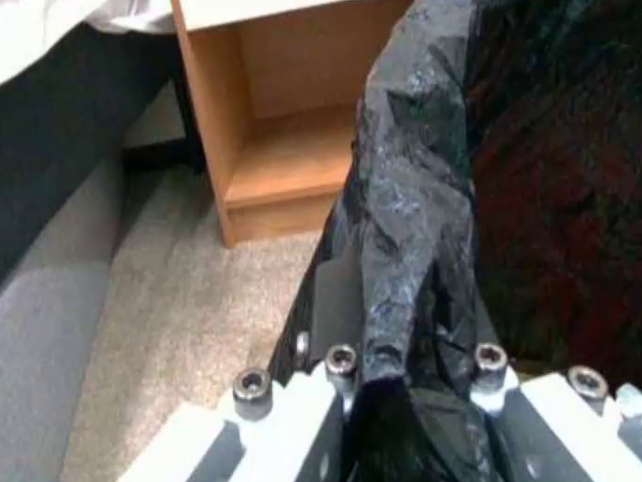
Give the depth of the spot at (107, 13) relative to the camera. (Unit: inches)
Roughly 23.1 inches.
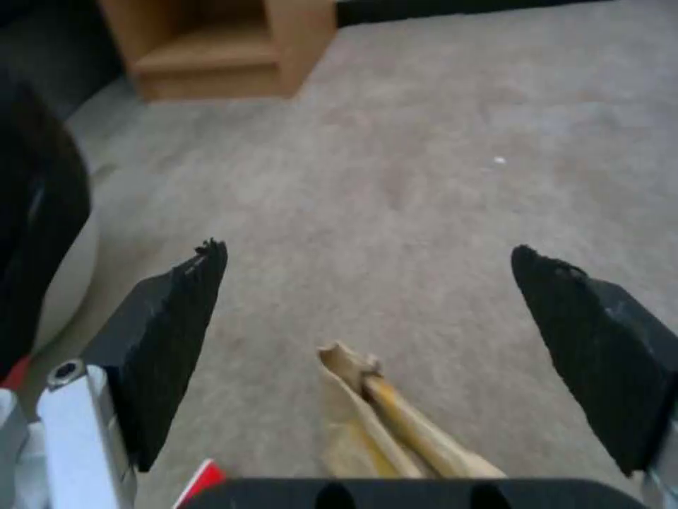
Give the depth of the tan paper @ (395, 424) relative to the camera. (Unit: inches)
Roughly 9.3 inches.
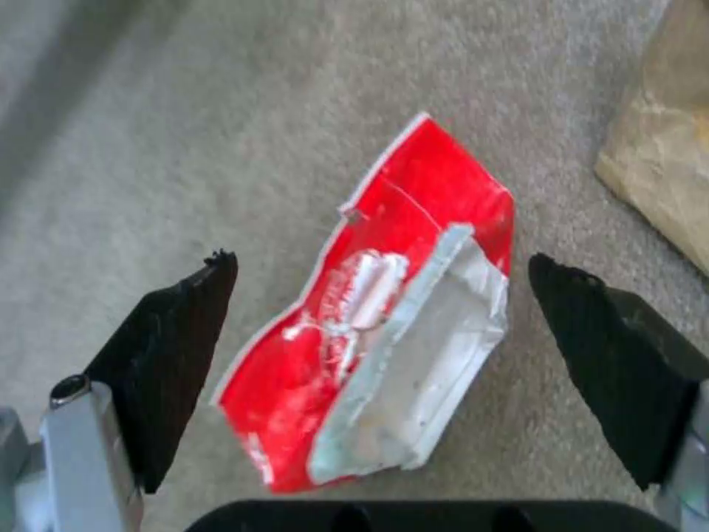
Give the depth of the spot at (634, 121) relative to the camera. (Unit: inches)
Roughly 6.4 inches.
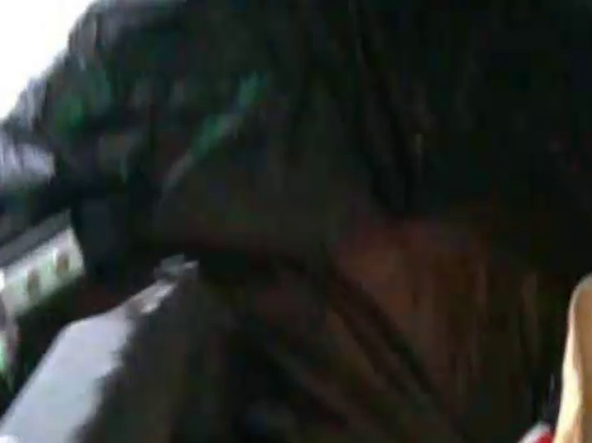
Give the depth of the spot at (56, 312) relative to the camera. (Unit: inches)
Roughly 8.7 inches.
